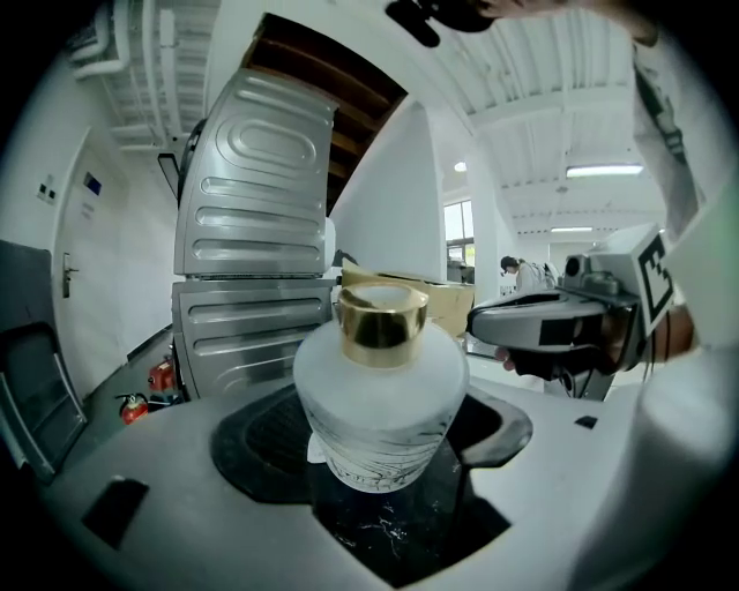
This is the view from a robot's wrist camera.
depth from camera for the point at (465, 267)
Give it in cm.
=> 165.3 centimetres
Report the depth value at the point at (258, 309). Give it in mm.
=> 459 millimetres
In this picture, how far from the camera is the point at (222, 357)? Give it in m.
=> 0.389 metres
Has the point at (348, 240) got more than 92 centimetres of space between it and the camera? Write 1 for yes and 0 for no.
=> 1
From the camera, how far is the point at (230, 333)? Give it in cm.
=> 40.6 centimetres
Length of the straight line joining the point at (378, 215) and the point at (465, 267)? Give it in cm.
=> 101.8 centimetres
